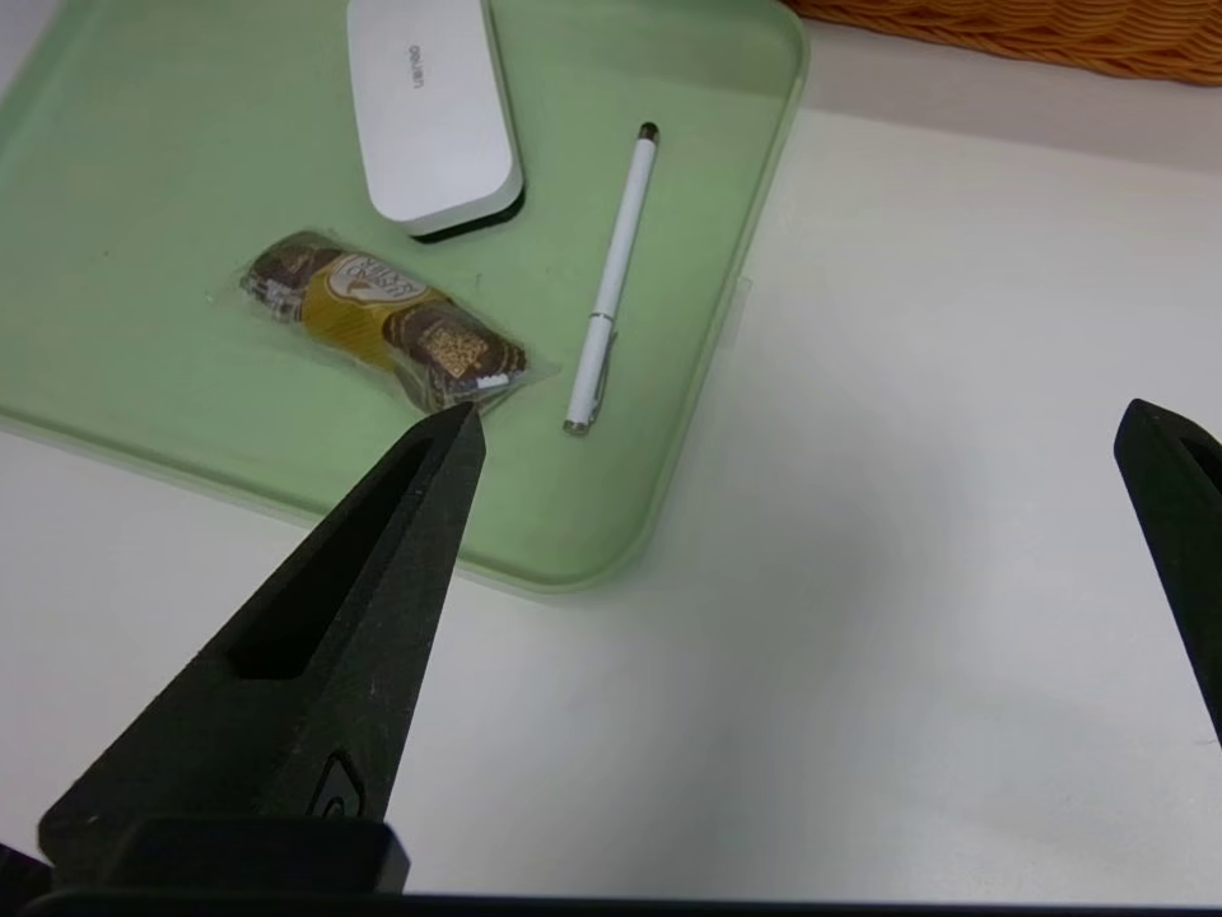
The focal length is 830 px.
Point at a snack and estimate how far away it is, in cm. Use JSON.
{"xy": [383, 317], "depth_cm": 29.8}
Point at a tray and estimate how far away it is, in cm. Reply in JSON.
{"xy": [97, 192], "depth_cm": 38.5}
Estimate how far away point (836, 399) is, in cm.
30.6
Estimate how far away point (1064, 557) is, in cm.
27.7
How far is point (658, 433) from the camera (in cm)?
30.9
